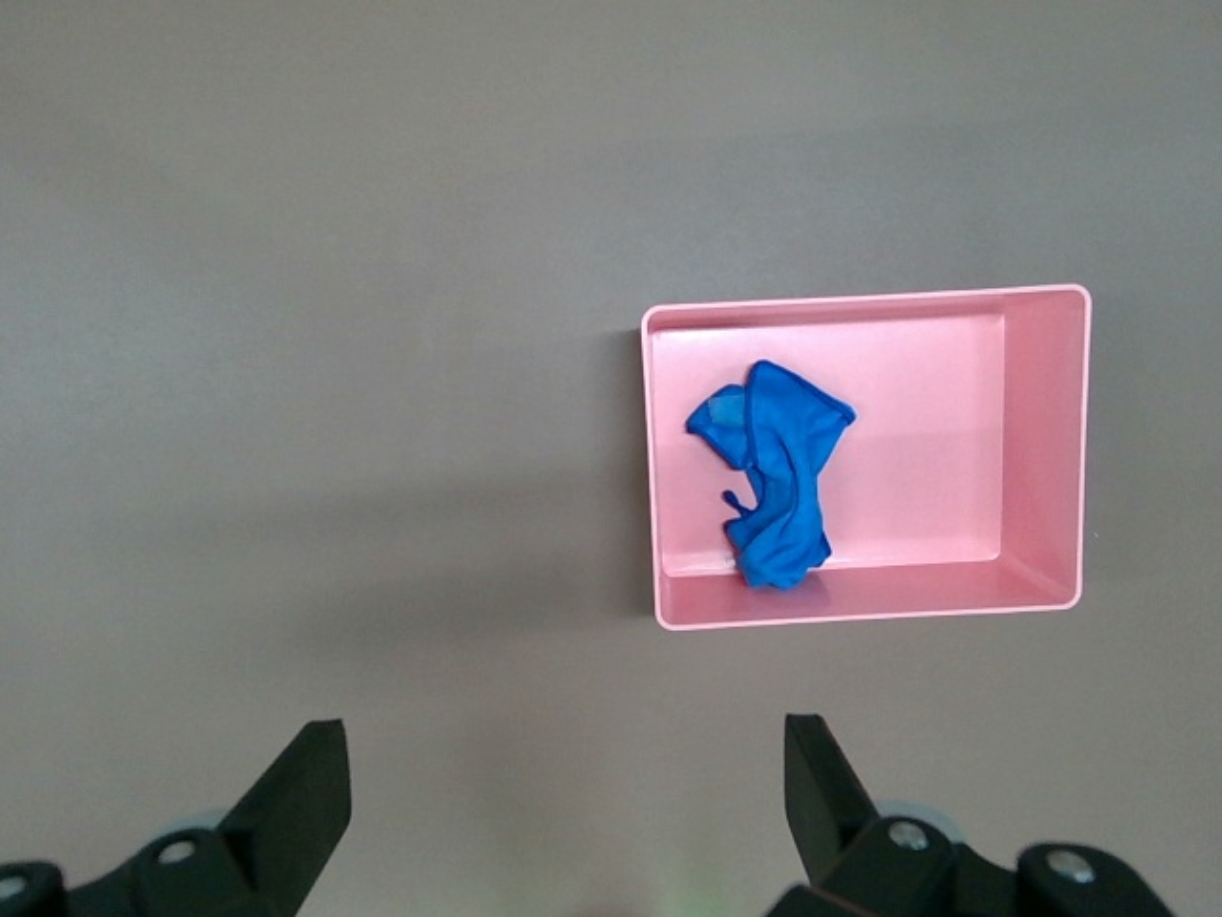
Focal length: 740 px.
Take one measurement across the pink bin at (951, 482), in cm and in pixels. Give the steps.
Actual span ≈ 33.4 cm
Edge pixels: (650, 468), (1083, 447)
Span in pixels = √((1083 − 650)² + (468 − 447)²) = 434 px
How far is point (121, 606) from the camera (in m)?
0.67
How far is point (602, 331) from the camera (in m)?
0.62
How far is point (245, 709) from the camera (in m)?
0.68
